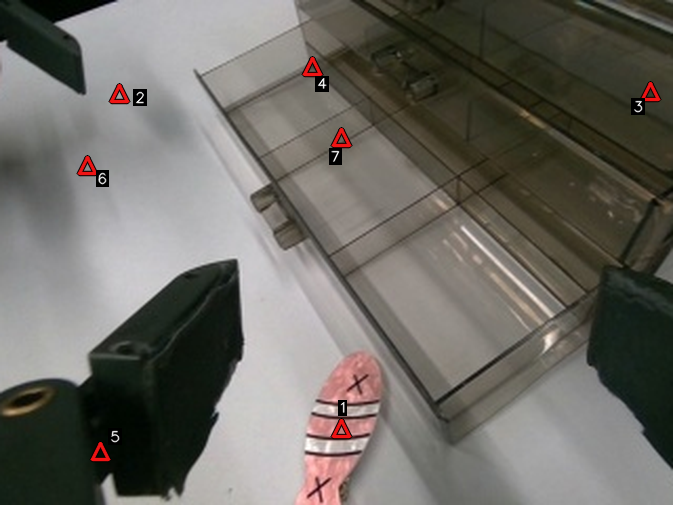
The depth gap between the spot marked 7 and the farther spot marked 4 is 3.8 centimeters.
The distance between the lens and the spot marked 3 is 10.1 centimeters.
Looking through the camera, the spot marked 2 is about 31.8 centimeters away.
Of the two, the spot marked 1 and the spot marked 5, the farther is the spot marked 1.
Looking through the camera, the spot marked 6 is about 27.8 centimeters away.
